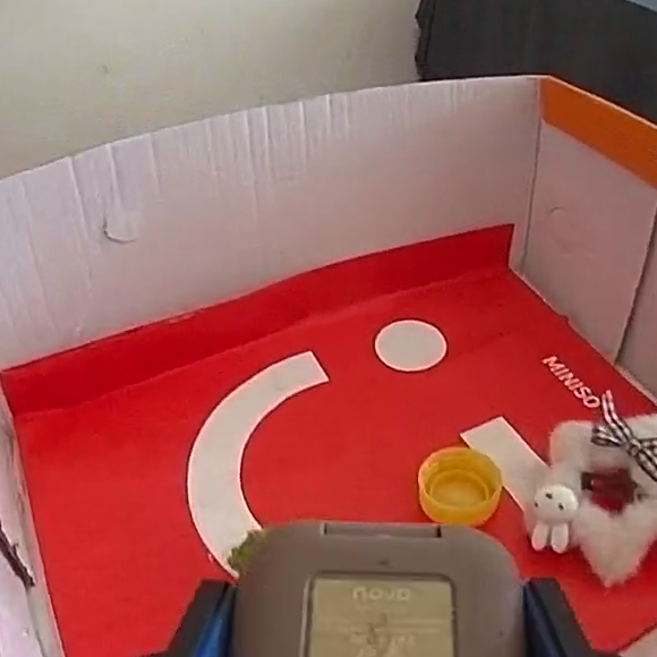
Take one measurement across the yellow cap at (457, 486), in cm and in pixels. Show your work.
Actual size ≈ 3.1 cm
Opposite edges: (418, 486), (502, 486)
Size in the image = 502 - 418 = 84 px
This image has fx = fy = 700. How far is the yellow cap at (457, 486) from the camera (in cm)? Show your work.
Distance = focal length * actual size / size in the image = 700 * 3.1 / 84 = 25.8 cm
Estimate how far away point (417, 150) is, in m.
0.290
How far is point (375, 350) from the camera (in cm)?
31.0
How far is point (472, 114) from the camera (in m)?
0.289
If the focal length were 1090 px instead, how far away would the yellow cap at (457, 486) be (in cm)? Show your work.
Distance = focal length * actual size / size in the image = 1090 * 3.1 / 84 = 40.2 cm
